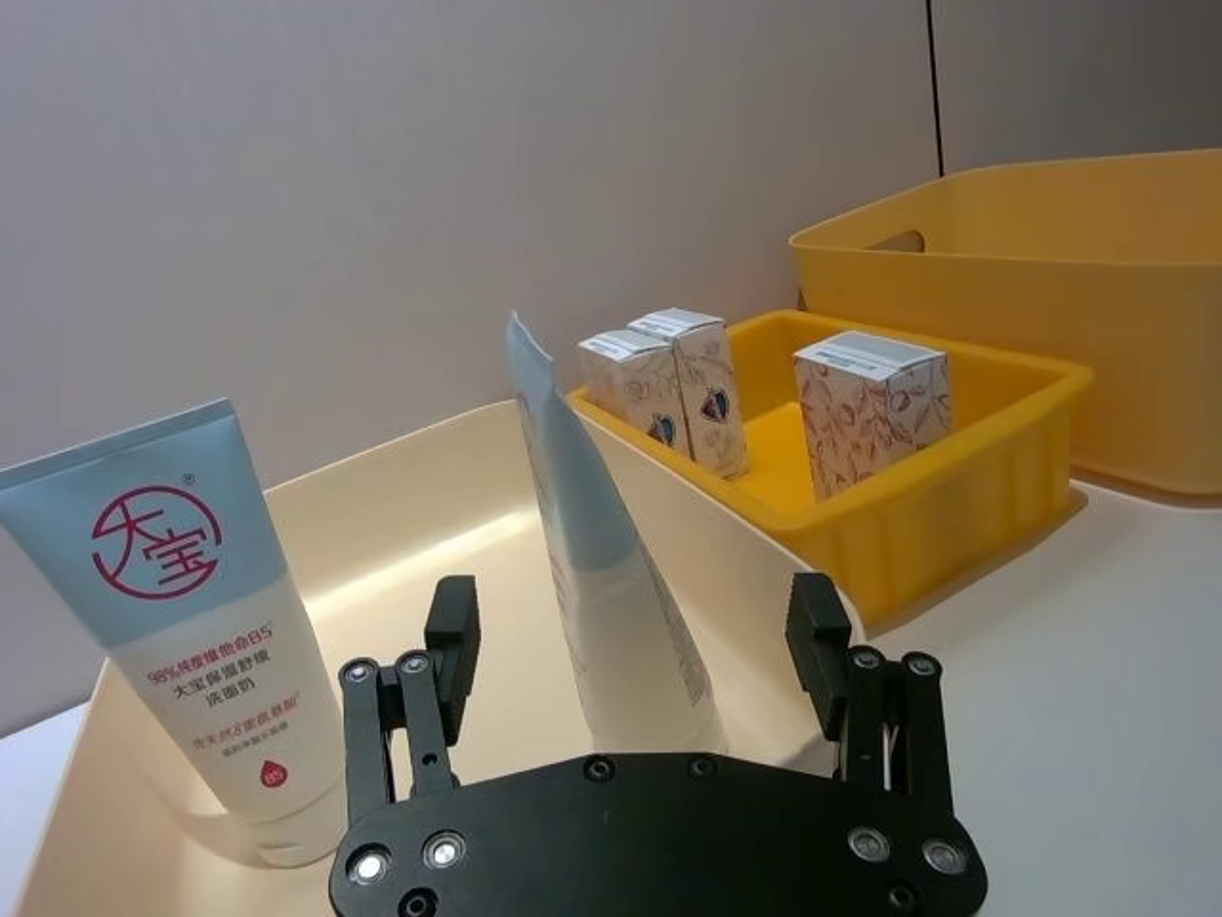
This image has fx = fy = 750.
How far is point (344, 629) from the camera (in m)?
0.438
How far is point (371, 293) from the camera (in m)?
0.443
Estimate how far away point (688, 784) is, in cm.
12.3
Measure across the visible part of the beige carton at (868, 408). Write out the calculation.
Physical size: about 6.8 cm
Edges: (805, 419), (948, 396)
Size in the image = sqrt((948 - 805)^2 + (419 - 396)^2) = 145 px
